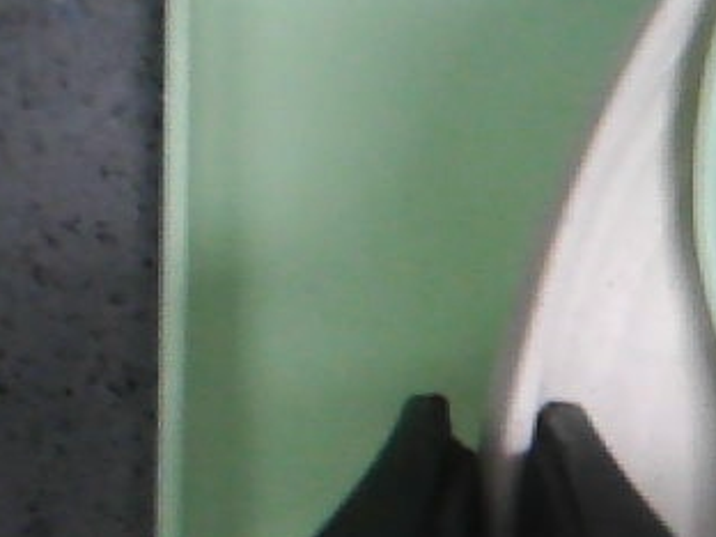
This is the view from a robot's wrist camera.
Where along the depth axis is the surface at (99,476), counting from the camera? Close to 185 millimeters.
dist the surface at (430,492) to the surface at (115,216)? Straight line: 106 millimeters.
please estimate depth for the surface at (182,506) About 182 millimeters from the camera.
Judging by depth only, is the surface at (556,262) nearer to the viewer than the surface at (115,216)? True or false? True
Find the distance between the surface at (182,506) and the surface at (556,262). It's about 91 millimeters.
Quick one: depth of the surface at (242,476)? Roughly 191 millimeters from the viewpoint.
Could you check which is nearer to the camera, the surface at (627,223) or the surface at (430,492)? The surface at (430,492) is nearer.
